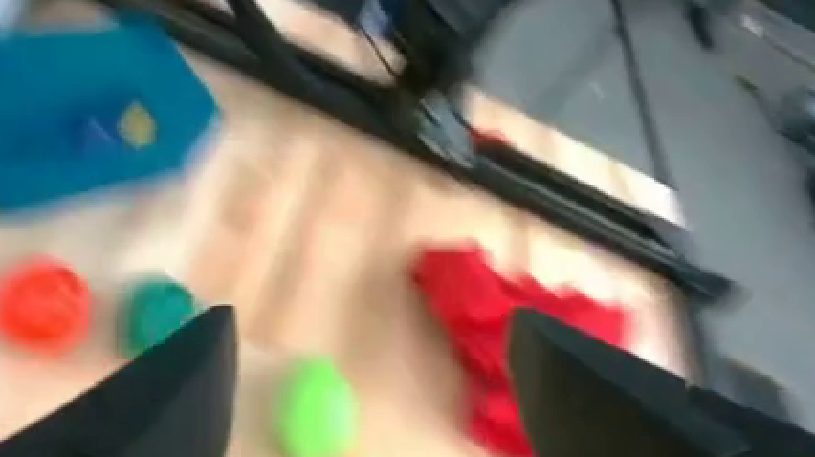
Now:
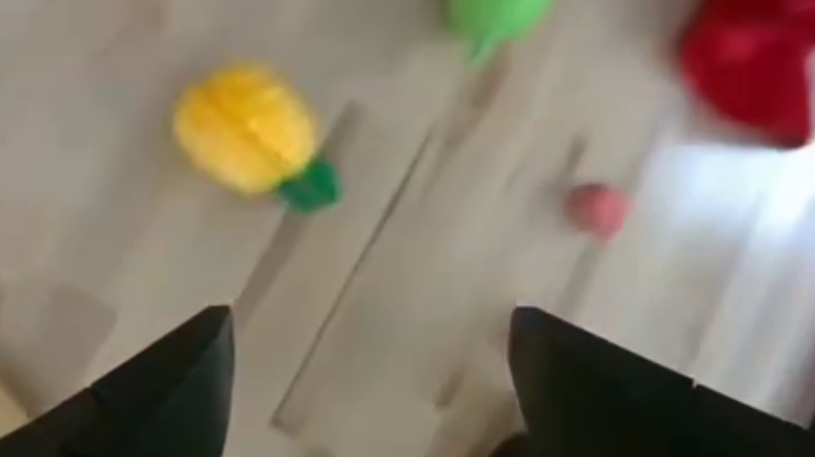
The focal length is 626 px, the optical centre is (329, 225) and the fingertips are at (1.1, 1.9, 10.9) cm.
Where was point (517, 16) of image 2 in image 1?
[339, 439]
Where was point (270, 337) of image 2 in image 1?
out of view
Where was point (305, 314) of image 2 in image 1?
out of view
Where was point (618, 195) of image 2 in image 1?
out of view
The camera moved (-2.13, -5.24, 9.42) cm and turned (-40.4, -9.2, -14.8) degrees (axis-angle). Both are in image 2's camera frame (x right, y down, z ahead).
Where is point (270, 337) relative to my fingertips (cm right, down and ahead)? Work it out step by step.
In image 1: out of view, so can't triangulate
Depth ~ 30.0 cm
Right of the camera = (x - centre x) * depth / focal length = (270 - 329) * 30.0 / 626 = -2.8 cm
Down from the camera = (y - centre y) * depth / focal length = (337 - 225) * 30.0 / 626 = 5.4 cm
From the fingertips = (right, down, depth) - fingertips = (-2.8, 5.4, 30.0) - (1.1, 1.9, 10.9) = (-3.9, 3.5, 19.1) cm
Is that point where the fingertips would close? no
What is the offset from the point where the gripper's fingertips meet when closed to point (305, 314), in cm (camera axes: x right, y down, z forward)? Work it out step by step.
In image 1: out of view, so can't triangulate
Depth ~ 30.2 cm
Right of the camera = (x - centre x) * depth / focal length = (305 - 329) * 30.2 / 626 = -1.2 cm
Down from the camera = (y - centre y) * depth / focal length = (314 - 225) * 30.2 / 626 = 4.3 cm
From the fingertips = (right, down, depth) - fingertips = (-1.2, 4.3, 30.2) - (1.1, 1.9, 10.9) = (-2.3, 2.4, 19.3) cm
Is that point where the fingertips would close? no
